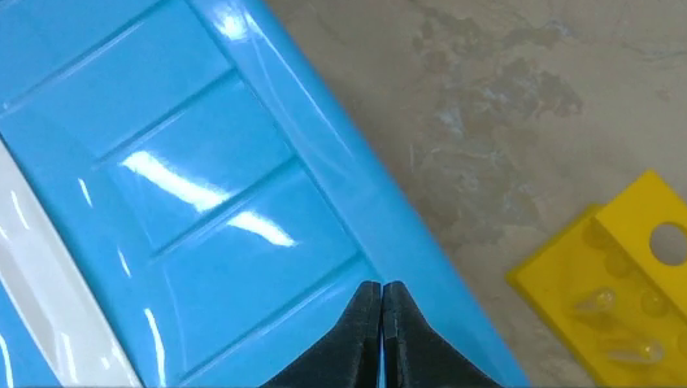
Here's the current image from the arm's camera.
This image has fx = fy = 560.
| real distance the point at (672, 203) to the point at (39, 236) | 27.6 cm |
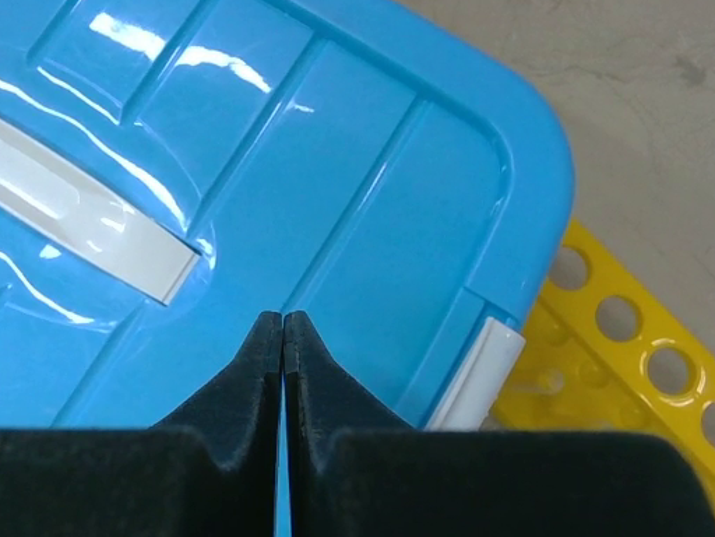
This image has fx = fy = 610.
| real distance the point at (671, 403) to the point at (665, 30) | 26.6 cm |
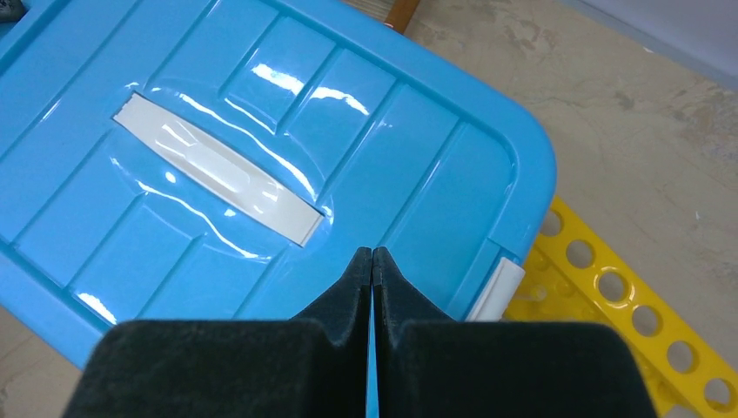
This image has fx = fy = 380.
| real distance the point at (452, 42) to the point at (28, 224) | 39.8 cm |
